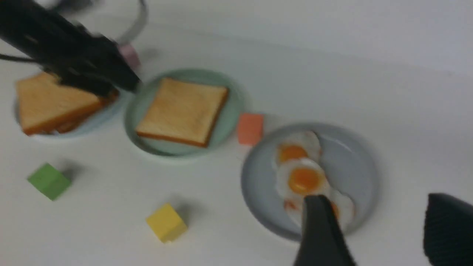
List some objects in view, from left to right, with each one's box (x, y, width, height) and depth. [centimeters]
- light blue plate: [14, 90, 114, 49]; 54.7 cm
- bread slice: [16, 72, 87, 63]; 52.1 cm
- green cube: [28, 163, 43, 38]; 46.2 cm
- bread slice: [49, 90, 70, 44]; 52.8 cm
- green plate: [124, 69, 119, 90]; 53.4 cm
- bread slice: [135, 78, 93, 69]; 53.0 cm
- yellow cube: [146, 204, 41, 39]; 41.5 cm
- pink cube: [237, 113, 26, 33]; 48.6 cm
- gray plate: [241, 123, 138, 118]; 47.6 cm
- fried egg: [273, 131, 49, 38]; 49.2 cm
- fried egg: [276, 158, 55, 47]; 44.9 cm
- fried egg: [283, 199, 20, 29]; 43.8 cm
- fried egg: [329, 189, 26, 43]; 43.6 cm

